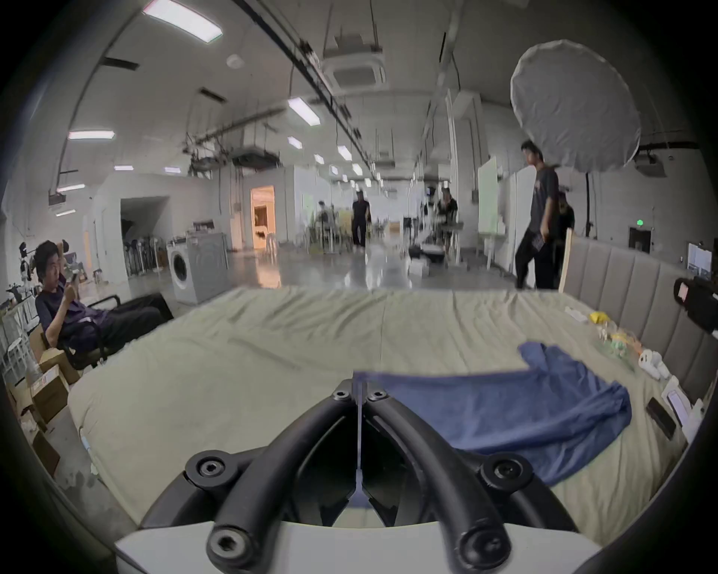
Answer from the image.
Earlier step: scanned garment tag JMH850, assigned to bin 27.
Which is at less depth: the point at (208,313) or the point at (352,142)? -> The point at (208,313) is in front.
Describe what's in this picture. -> A black robot gripper is over a bed with a pale green sheet and a blue cloth on it, in a large workshop-like room with several people around.
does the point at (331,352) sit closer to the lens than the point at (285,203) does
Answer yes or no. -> yes
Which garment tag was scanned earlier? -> Tag JMH850
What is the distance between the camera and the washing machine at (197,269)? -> It's roughly 1.97 meters from the lens.
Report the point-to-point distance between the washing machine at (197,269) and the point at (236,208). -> I'd say 5.77 meters.
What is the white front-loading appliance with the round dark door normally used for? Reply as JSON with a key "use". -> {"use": "washing clothes"}
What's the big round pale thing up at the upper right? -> It looks like a round photography light diffuser or reflector on a stand.
